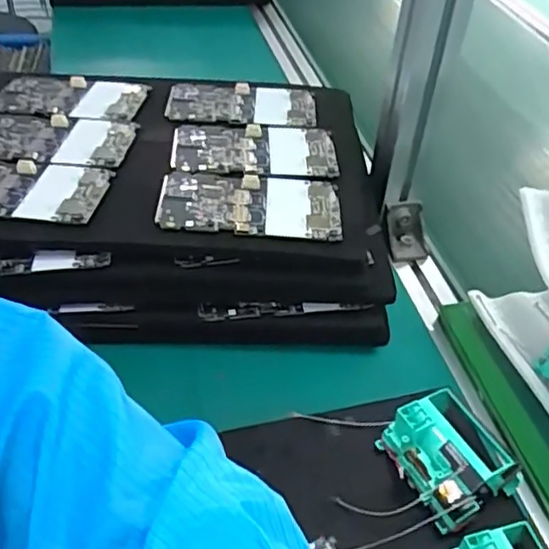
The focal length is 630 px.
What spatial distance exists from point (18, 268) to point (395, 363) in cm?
28.8

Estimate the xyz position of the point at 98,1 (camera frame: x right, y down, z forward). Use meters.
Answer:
(-0.258, -0.399, 0.922)

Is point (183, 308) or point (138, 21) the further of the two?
point (138, 21)

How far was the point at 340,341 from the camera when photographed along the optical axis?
0.48 m

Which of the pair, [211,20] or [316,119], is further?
[211,20]

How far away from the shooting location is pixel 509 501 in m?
0.38

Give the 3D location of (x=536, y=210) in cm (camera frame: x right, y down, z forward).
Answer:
(18.8, -4.6, 45.0)

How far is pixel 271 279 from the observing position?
1.464 feet

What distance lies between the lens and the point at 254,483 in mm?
285

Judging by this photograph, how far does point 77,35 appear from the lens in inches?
36.51

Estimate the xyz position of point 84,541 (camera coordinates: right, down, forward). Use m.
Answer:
(-0.083, 0.117, 0.272)

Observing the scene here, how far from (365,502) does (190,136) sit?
311 millimetres

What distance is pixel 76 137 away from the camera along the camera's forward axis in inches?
20.22

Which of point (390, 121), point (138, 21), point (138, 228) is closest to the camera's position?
point (138, 228)

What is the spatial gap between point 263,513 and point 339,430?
5.72 inches

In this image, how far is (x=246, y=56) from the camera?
914mm

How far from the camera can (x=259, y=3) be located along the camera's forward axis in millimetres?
951

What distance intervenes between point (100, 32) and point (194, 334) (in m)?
0.63

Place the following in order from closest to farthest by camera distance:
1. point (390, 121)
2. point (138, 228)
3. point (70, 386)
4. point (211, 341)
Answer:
point (70, 386) → point (138, 228) → point (211, 341) → point (390, 121)

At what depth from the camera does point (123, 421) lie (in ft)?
0.96

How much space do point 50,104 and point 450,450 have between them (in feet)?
1.39

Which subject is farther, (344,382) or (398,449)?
(344,382)

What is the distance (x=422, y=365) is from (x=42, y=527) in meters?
0.31
